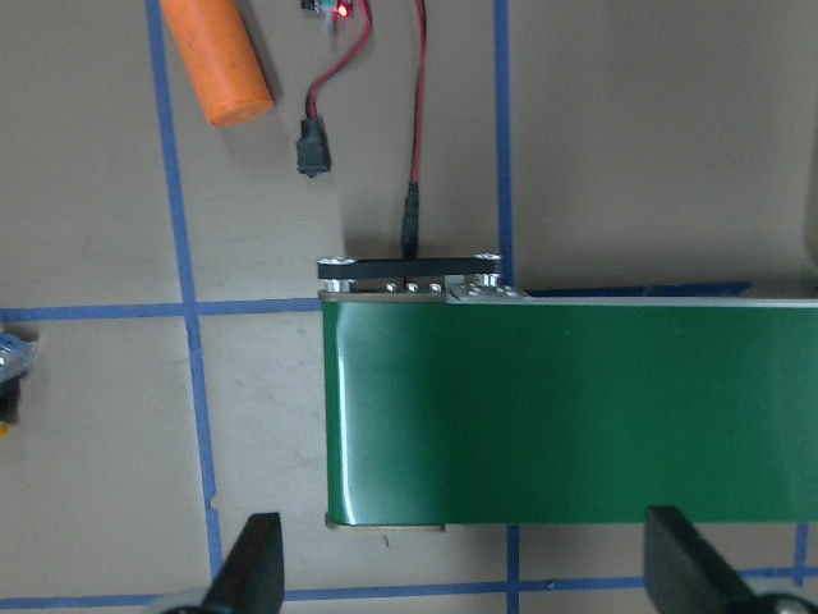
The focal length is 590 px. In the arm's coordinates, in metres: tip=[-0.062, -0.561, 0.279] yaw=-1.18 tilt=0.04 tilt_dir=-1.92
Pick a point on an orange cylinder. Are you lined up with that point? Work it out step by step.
Orange cylinder: pixel (208, 31)
Going straight down, the gripper lands at: (424, 350)
Error right in the image ≈ -0.130 m
Error up in the image ≈ 0.205 m
Image right, in the arm's axes = (cos(yaw), sin(yaw)) = (cos(-1.18), sin(-1.18)) = (0.381, -0.925)
Image up, in the arm's axes = (-sin(yaw), cos(yaw)) = (0.925, 0.381)
Move = error right × image right + error up × image up = -0.130 × (0.381, -0.925) + 0.205 × (0.925, 0.381) = (0.140, 0.198) m
New position = tip + move = (-0.062, -0.561) + (0.140, 0.198) = (0.078, -0.363) m
Distance to move = √(0.140² + 0.198²) = 0.242 m
Lined up (within 0.02 m)? 0.242 ≥ 0.02, so no
